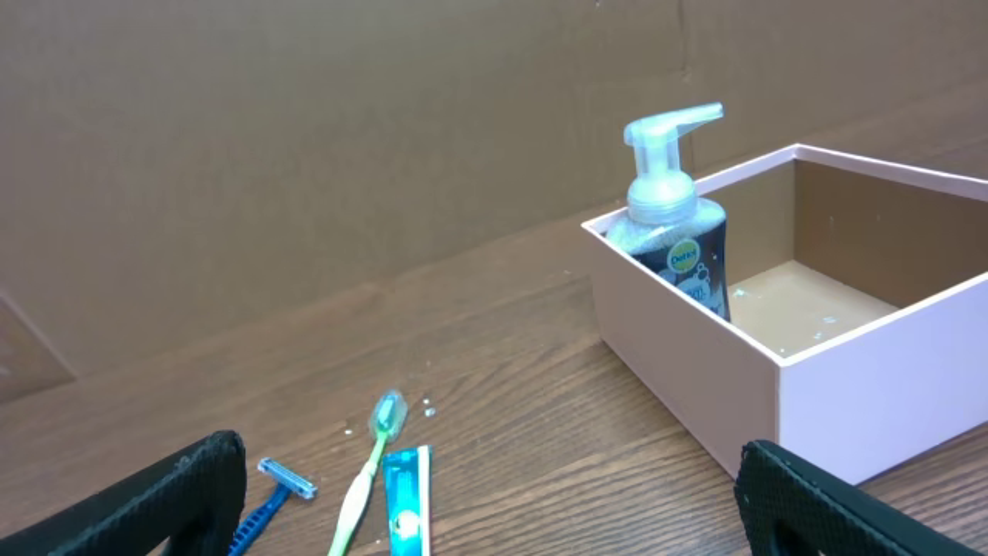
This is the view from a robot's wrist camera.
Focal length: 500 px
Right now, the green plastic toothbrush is 0.295 m from the gripper tips.
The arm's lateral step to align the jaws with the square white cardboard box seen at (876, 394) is 0.169 m right.
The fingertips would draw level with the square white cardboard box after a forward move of 0.104 m.
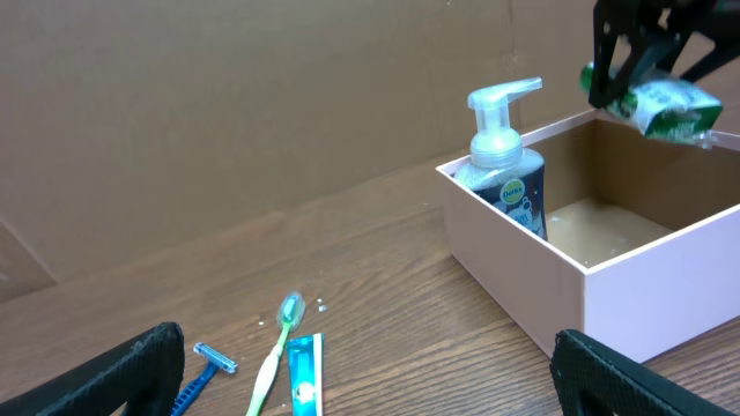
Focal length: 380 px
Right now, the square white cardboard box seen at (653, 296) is 0.208 m from the gripper tips.
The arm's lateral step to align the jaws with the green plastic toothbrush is 0.080 m left.
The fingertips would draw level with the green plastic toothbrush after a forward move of 0.221 m.
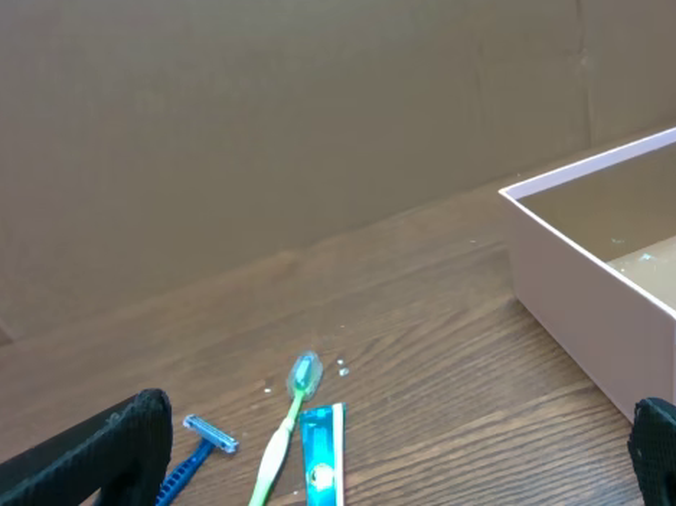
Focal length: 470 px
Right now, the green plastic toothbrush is 0.299 m from the gripper tips.
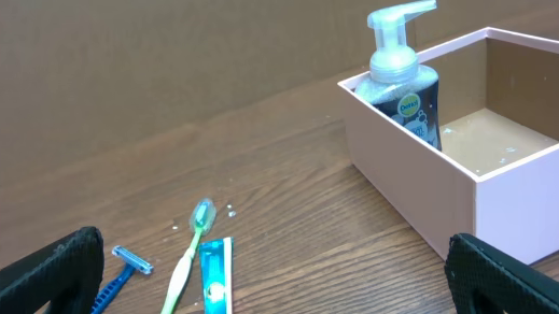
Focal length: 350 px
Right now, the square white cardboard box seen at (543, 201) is 0.210 m from the gripper tips.
